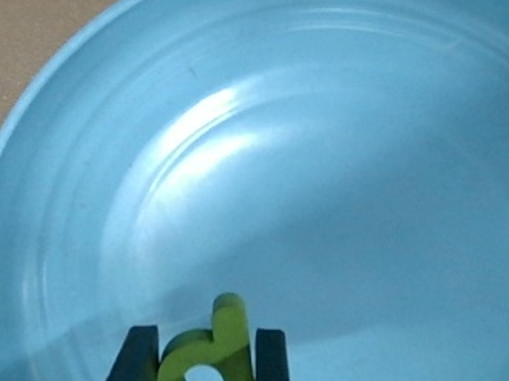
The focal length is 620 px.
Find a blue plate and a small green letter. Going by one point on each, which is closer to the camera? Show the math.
Blue plate: at (372, 136), depth: about 17.6 cm
Small green letter: at (223, 346), depth: about 15.0 cm
Compare the depths: 15.0 < 17.6
Answer: small green letter
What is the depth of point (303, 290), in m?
0.185
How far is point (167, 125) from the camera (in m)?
0.178
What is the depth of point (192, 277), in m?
0.186
